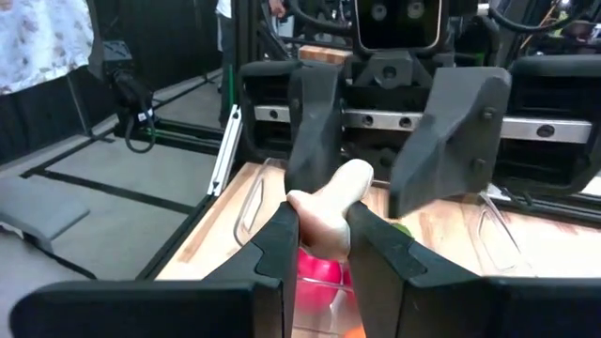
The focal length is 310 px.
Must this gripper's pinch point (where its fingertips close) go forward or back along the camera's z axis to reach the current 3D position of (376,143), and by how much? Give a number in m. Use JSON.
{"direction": "forward", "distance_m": 0.069}

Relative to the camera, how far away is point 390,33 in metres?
0.167

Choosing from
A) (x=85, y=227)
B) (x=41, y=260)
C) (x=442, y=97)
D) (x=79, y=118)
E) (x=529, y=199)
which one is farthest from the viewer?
(x=79, y=118)

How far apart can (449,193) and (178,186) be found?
6.313ft

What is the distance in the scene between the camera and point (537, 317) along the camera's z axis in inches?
1.43

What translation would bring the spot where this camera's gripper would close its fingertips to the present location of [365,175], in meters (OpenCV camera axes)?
(0.014, -0.015, 0.004)

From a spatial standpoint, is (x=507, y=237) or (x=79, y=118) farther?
(x=79, y=118)

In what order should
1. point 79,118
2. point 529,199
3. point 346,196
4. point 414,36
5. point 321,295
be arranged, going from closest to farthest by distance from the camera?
1. point 346,196
2. point 414,36
3. point 321,295
4. point 529,199
5. point 79,118

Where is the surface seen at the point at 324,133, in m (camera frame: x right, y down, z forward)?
(0.011, -0.014, 0.133)

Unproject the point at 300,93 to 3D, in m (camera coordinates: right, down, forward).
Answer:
(0.001, -0.038, 0.160)

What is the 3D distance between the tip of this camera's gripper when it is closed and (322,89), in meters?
0.070

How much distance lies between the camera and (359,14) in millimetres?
166

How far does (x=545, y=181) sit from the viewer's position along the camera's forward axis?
0.468 feet

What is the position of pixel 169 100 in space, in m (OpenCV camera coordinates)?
(-1.316, -0.667, 3.112)

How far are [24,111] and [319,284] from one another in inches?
100.39

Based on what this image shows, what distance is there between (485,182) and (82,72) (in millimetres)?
2890

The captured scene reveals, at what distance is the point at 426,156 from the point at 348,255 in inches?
1.67

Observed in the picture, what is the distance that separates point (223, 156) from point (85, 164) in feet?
6.578

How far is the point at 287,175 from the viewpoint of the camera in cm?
11.0

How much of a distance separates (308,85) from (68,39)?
2.614 m

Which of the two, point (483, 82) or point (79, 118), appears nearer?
point (483, 82)

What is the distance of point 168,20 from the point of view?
9.889 ft

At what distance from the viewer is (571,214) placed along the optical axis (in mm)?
469

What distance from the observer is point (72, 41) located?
82.89 inches

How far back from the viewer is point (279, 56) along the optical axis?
460mm

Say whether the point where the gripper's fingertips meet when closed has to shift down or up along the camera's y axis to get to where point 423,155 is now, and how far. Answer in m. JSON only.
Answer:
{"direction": "up", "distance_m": 0.022}
